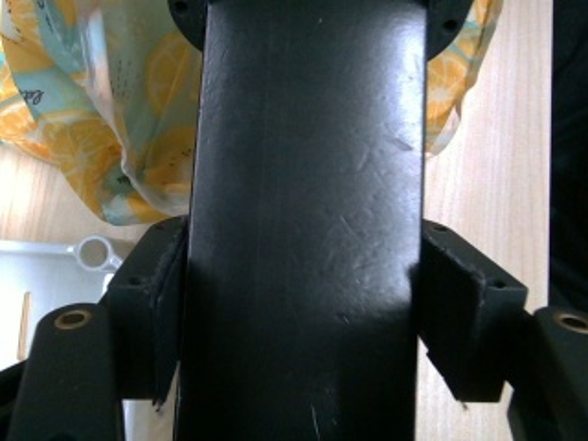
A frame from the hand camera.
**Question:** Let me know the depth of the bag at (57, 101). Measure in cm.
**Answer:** It's 13.8cm away.

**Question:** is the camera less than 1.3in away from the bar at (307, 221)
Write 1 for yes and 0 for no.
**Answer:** 0

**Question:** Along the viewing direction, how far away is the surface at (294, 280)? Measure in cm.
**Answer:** 7.1cm from the camera.

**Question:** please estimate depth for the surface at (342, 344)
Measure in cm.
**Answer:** That's 7.1cm.

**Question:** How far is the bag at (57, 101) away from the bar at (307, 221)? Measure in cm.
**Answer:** My estimate is 11.9cm.

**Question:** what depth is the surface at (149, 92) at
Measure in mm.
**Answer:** Somewhere near 130mm.

